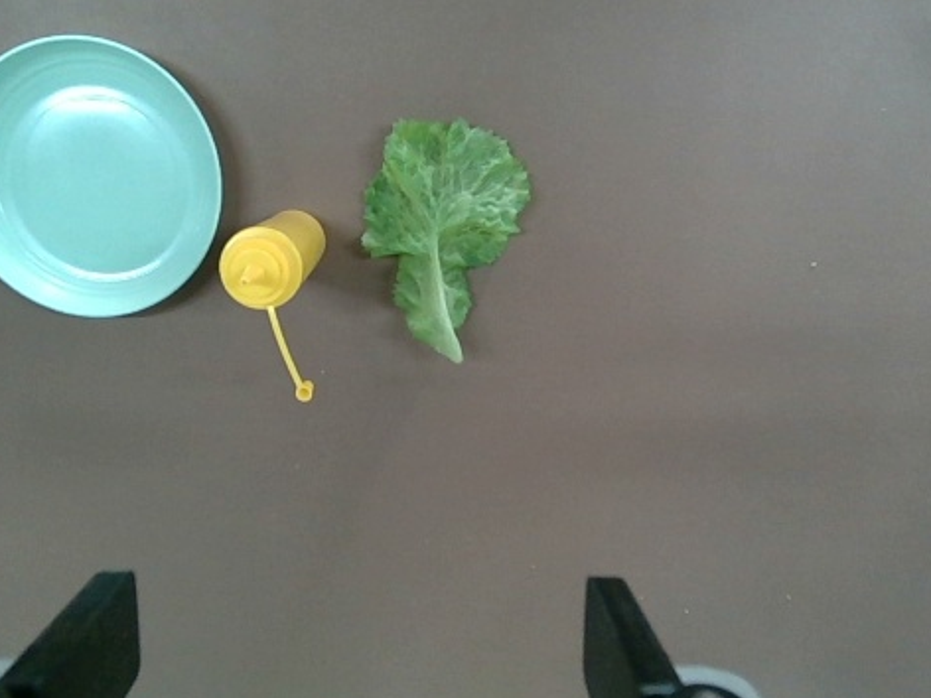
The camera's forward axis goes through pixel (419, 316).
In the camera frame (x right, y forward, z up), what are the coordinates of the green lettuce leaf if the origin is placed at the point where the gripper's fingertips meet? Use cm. (3.0, 38.4, 14.6)
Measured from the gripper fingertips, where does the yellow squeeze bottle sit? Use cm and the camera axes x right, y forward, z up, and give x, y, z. (-7.1, 26.1, 9.4)
